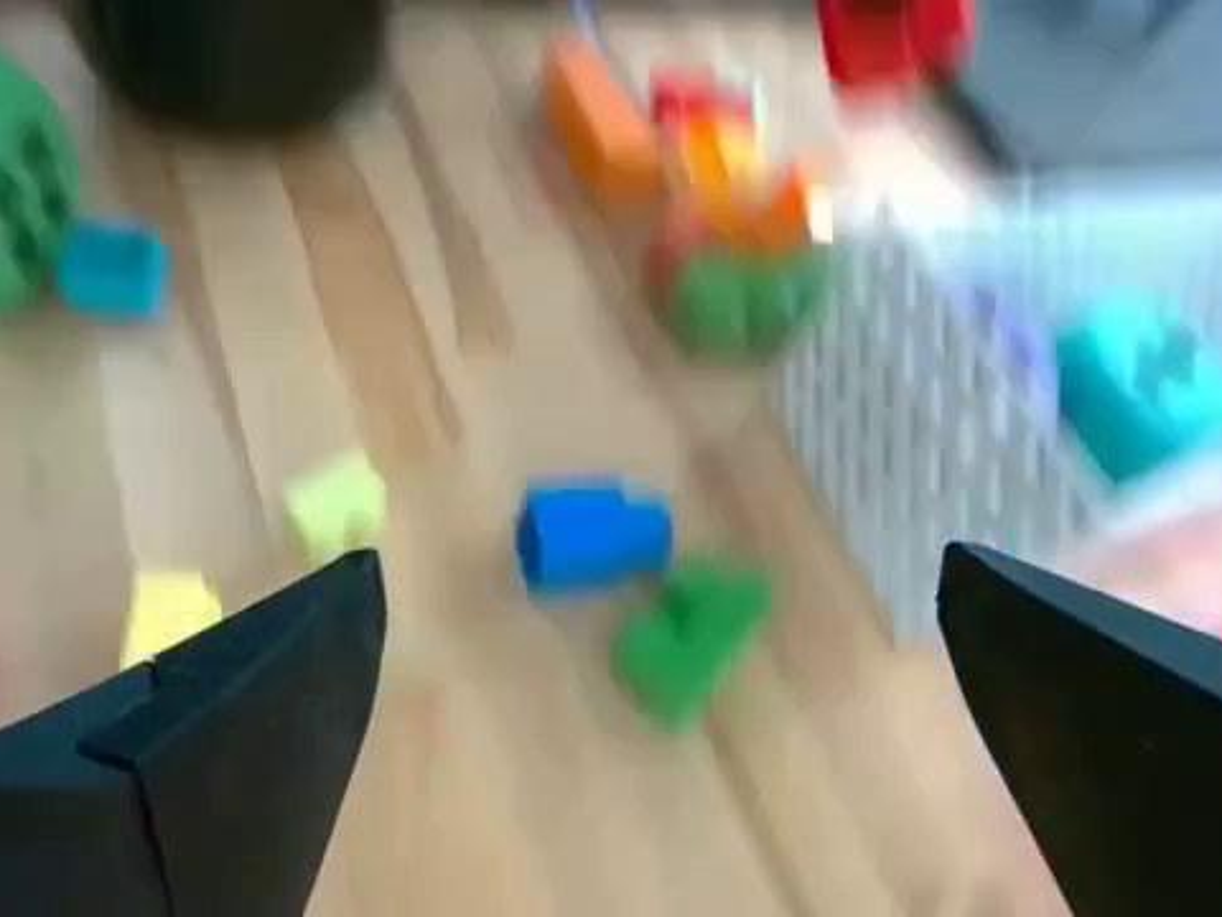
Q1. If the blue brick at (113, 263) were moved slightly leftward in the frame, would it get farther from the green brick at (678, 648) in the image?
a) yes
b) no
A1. a) yes

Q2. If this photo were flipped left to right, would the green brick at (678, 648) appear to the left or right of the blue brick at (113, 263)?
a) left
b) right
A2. a) left

